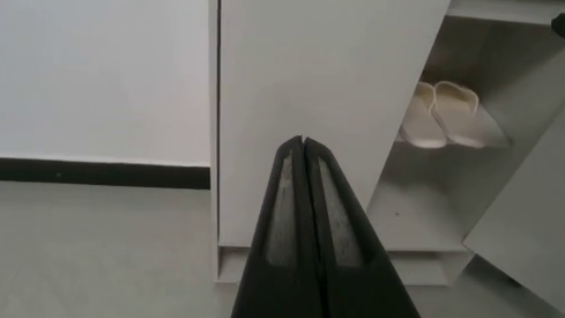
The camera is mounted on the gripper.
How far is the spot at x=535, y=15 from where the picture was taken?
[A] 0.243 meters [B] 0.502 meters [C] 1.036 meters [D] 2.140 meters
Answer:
[B] 0.502 meters
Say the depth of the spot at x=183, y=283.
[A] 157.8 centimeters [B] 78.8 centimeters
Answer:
[B] 78.8 centimeters
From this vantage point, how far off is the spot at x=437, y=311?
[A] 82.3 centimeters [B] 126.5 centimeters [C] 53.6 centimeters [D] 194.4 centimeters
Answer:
[A] 82.3 centimeters
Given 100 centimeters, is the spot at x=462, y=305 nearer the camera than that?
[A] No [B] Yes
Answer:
[B] Yes
